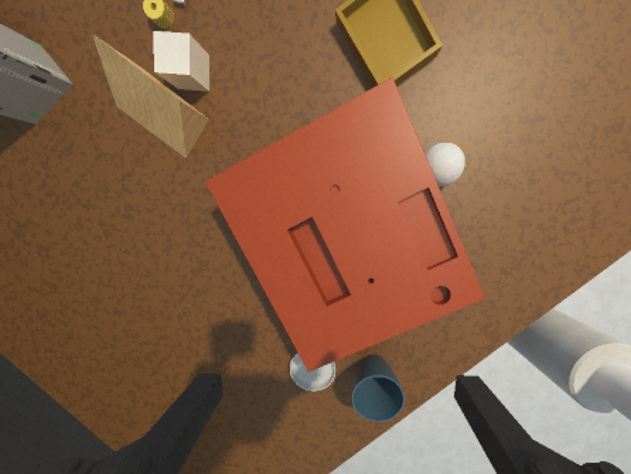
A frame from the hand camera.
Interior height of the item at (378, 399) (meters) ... 0.06 metres
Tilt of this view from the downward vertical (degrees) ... 10 deg
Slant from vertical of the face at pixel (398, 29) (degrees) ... 90 deg
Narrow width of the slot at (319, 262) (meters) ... 0.03 metres
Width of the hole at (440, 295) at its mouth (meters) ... 0.02 metres
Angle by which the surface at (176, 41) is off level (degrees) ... 0 deg
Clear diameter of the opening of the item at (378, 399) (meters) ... 0.05 metres
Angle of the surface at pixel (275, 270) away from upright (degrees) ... 90 deg
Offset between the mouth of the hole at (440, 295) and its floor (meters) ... 0.01 metres
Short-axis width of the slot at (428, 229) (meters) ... 0.03 metres
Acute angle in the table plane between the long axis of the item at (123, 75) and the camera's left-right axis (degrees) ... 36 deg
